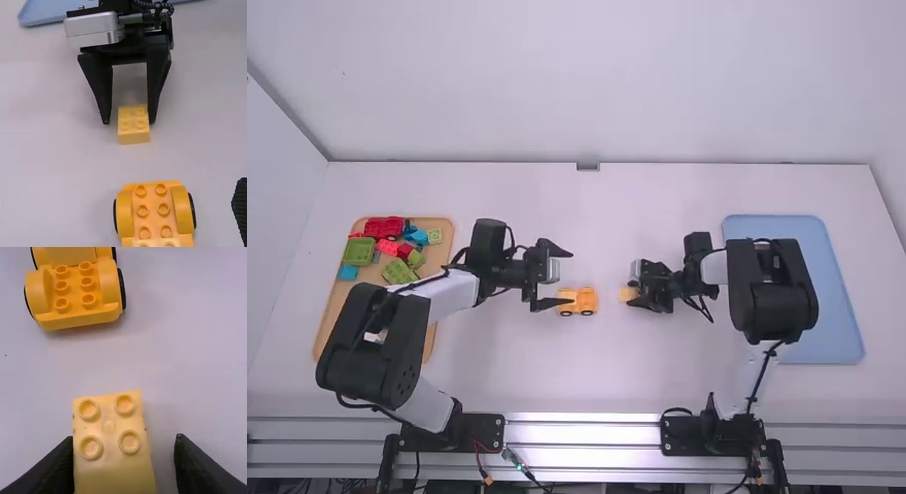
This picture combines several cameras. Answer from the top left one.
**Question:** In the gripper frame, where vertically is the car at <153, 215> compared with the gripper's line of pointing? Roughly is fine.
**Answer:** down 87 mm

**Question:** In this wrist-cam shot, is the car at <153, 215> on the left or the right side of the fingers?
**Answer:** right

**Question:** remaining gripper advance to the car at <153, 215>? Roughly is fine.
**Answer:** 61 mm

